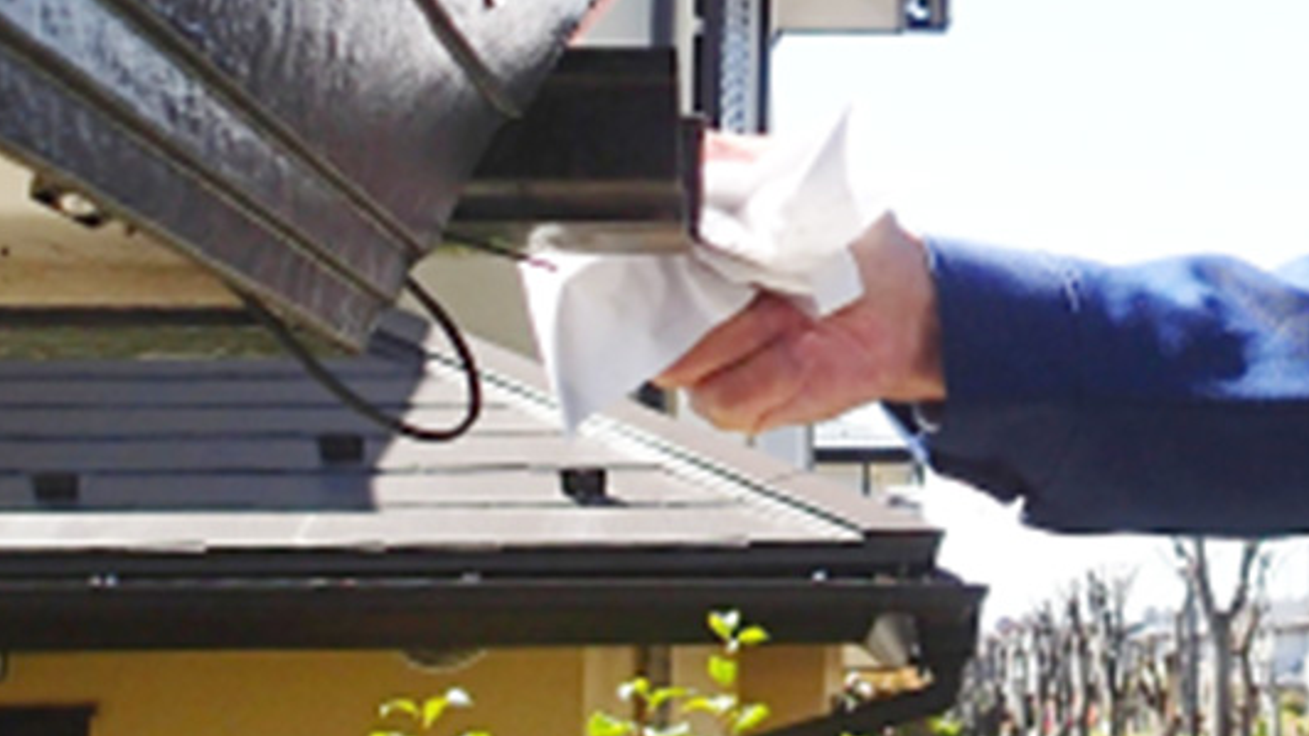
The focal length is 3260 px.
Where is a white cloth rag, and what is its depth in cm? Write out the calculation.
Pixel: (702, 281)
Edge pixels: (545, 360), (850, 185)
Size in the image = √((850 - 545)² + (360 - 185)²) = 352 px
Actual size ≈ 15.0 cm
Distance = focal length × actual size / size in the image = 3260 × 15.0 / 352 = 138.9 cm
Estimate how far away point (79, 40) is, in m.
0.95
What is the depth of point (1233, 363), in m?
1.51
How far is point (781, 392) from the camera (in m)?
1.47
